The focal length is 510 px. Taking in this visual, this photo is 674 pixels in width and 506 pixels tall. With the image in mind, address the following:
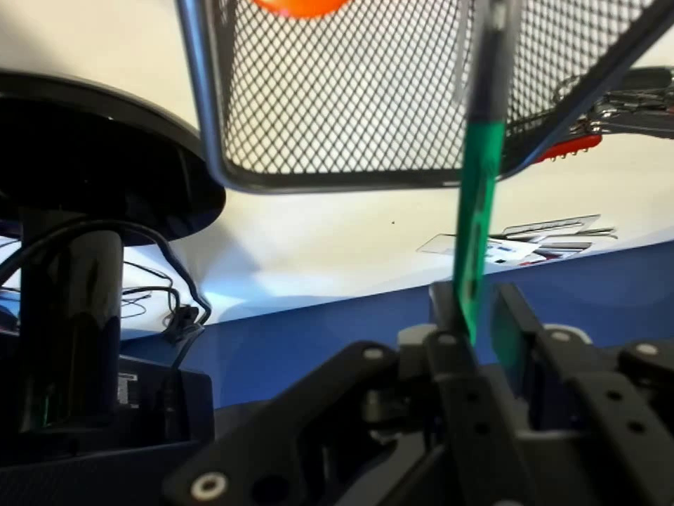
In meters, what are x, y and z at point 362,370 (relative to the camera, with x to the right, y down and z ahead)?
(0.006, 0.026, 0.112)

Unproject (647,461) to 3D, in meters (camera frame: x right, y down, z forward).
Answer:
(0.047, 0.031, 0.074)

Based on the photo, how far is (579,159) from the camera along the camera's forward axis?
1.305ft

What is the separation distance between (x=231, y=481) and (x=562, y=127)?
0.117m

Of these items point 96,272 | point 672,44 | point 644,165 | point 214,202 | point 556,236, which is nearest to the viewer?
point 672,44

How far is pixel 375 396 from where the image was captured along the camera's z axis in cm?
11.2

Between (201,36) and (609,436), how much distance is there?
0.101 m

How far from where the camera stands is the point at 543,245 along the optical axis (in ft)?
1.948

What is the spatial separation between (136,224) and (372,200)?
0.184 m

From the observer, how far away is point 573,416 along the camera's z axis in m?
0.095

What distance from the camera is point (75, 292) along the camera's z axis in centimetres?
30.6

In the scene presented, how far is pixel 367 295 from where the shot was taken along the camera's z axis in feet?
2.504

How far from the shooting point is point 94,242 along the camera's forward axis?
1.084 ft

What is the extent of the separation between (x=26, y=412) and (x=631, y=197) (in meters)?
0.519

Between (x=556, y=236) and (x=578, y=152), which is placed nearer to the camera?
(x=578, y=152)

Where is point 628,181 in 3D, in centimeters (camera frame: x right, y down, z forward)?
(26.7, -6.6, 45.2)

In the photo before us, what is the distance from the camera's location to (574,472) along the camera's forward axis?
83 mm

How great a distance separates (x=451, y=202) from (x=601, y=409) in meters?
0.381

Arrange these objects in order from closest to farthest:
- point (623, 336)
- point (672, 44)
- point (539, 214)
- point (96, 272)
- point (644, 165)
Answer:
point (672, 44) < point (96, 272) < point (644, 165) < point (539, 214) < point (623, 336)

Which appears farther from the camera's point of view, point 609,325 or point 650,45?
point 609,325

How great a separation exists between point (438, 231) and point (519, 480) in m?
0.465

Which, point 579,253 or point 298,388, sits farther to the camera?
point 579,253

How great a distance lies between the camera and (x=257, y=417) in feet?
0.331
